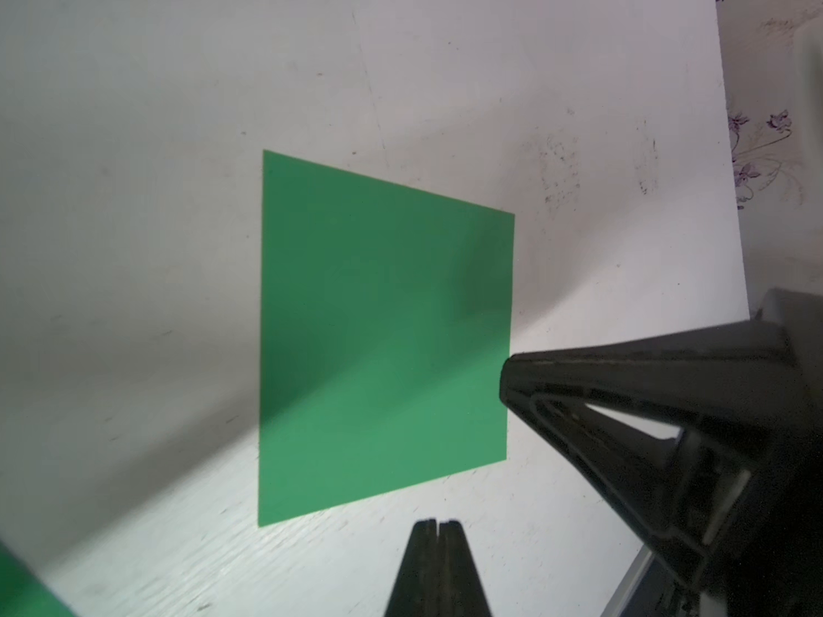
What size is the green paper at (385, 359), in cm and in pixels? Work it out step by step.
Real size ≈ 11.8 cm
Edge pixels: (383, 492), (388, 183)
Apparent size = √((388 - 383)² + (492 - 183)²) = 309 px
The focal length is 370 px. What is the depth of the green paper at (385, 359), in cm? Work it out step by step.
Depth = focal length × real size / apparent size = 370 × 11.8 / 309 = 14.1 cm
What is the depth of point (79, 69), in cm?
9.6
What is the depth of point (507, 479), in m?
0.196
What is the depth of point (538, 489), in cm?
21.2
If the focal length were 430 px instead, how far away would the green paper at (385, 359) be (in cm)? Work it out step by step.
Depth = focal length × real size / apparent size = 430 × 11.8 / 309 = 16.4 cm
